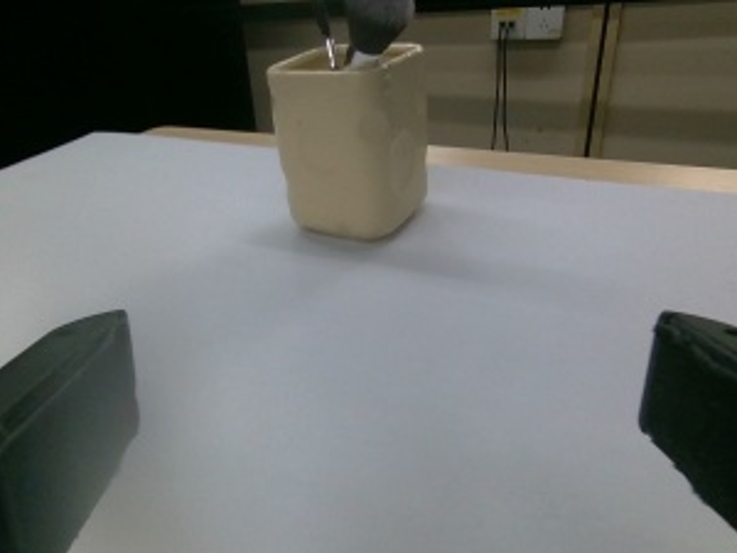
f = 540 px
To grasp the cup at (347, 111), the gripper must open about 0.098 metres.
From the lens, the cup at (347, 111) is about 0.301 metres away.
